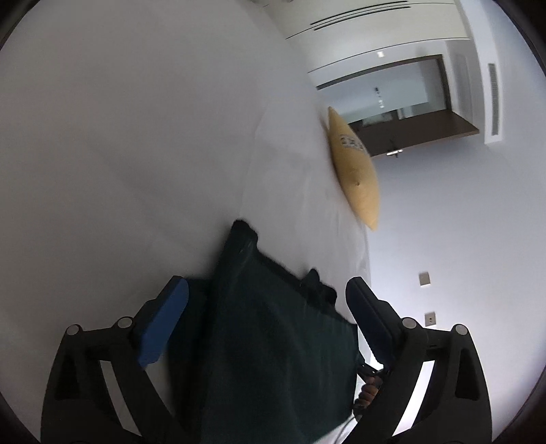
the depth at the spot at column 373, row 144?
A. 10.64 m
B. 3.53 m
C. 2.03 m
D. 6.13 m
C
Distance from camera to the spot at column 337, row 156: does it exceed 0.4 m?
A. Yes
B. No
A
Range to the spot at column 388, row 283?
A. 0.74 m
B. 1.49 m
B
Between the spot at column 415, row 223 and the spot at column 337, row 156, what's the distance?
A. 0.71 m
B. 1.47 m
B
Depth reading at the spot at column 388, row 161?
A. 3.97 m
B. 1.96 m
B
From the camera's point of view, is the spot at column 415, row 223 more than 0.7 m away?
A. Yes
B. No
A
what depth is the spot at column 415, row 301 at
A. 0.83 m
B. 1.28 m
B
How far from the camera would you say the spot at column 396, row 169 is?
A. 1.88 m
B. 2.84 m
A
